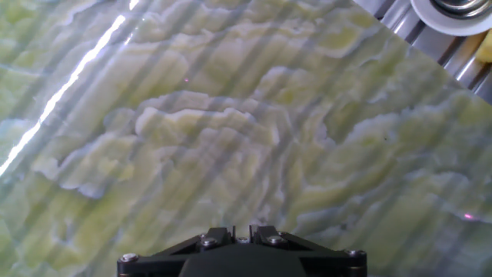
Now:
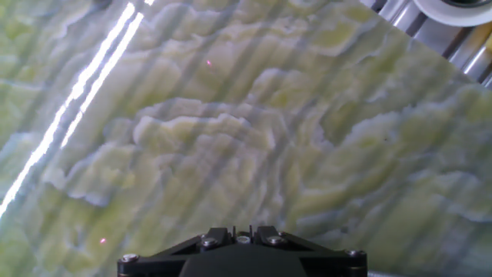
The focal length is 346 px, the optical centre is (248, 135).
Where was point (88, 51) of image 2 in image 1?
[93, 39]
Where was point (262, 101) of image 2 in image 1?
[268, 98]
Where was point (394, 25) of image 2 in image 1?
[395, 32]
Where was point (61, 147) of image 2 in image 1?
[57, 135]
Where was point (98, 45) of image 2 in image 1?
[104, 34]
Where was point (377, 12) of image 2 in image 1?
[379, 20]
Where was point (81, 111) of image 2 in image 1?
[82, 99]
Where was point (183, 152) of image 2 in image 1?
[186, 145]
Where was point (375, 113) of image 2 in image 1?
[376, 113]
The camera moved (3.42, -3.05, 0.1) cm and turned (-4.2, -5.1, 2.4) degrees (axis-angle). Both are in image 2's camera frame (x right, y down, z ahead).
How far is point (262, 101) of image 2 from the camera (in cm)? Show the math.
Match in image 1: (268, 98)
Lens distortion: small
Without the rotation = (268, 98) rotated by (4.2, 5.1, -2.4) degrees = (297, 70)
Shift in x = 297 - 262 = 35 px
Pixels from centre = 297 - 248 = 49 px
Depth = (focal length × move right - pixels from centre × move ahead) / shift = (346 × 3.42 - 49 × 0.1) / 35 = (1183.32 - 4.9) / 35 = 1178.42 / 35 = 33.7 cm
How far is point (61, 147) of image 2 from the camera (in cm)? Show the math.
Match in image 1: (57, 135)
Lens distortion: small
Without the rotation = (57, 135) rotated by (4.2, 5.1, -2.4) degrees = (95, 117)
Shift in x = 95 - 61 = 34 px
Pixels from centre = 95 - 248 = -153 px
Depth = (focal length × move right - pixels from centre × move ahead) / shift = (346 × 3.42 - (-153) × 0.1) / 34 = (1183.32 - (-15.3)) / 34 = 1198.62 / 34 = 35.3 cm
